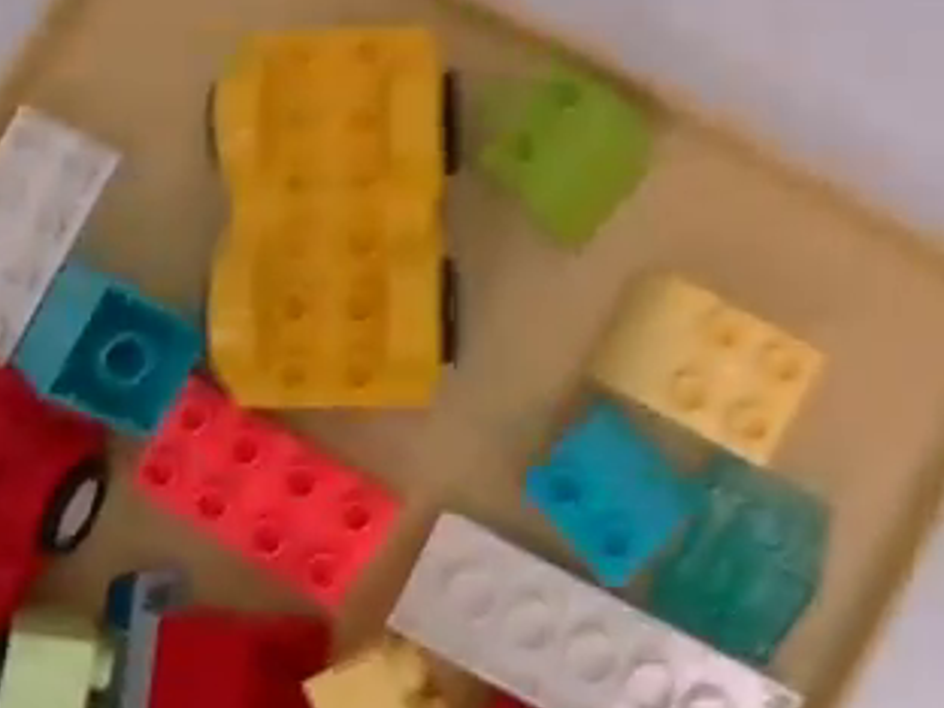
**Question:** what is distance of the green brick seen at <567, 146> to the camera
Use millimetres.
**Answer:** 297 millimetres

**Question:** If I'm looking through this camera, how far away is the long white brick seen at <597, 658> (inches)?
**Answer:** 11.5 inches

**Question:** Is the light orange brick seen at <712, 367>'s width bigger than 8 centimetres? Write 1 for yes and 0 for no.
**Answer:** 0

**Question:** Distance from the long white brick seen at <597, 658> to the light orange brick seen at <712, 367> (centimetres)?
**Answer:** 7.7 centimetres

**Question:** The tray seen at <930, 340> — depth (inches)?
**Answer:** 12.2 inches

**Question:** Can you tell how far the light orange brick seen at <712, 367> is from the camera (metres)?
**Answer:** 0.294 metres

